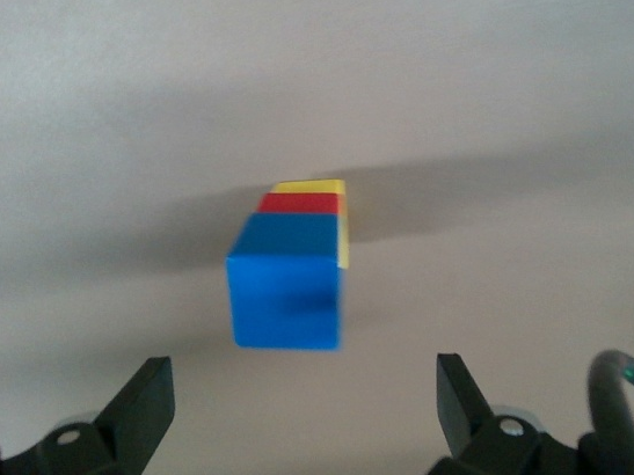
[request] Would the camera flash's light be weaker by the time it reached the yellow block at pixel (x=310, y=185) than at the blue block at pixel (x=283, y=271)?
[reply] yes
[request] Does the yellow block at pixel (x=310, y=185) fail to be farther from the lens than the blue block at pixel (x=283, y=271)?
[reply] no
[request] With y measured upward from the image's bottom edge, is the y of the yellow block at pixel (x=310, y=185) less than the y of the blue block at pixel (x=283, y=271)?
[reply] no
[request] If y increases upward from the bottom of the image, is the y of the blue block at pixel (x=283, y=271) minus the y of the yellow block at pixel (x=310, y=185) positive or negative?
[reply] negative
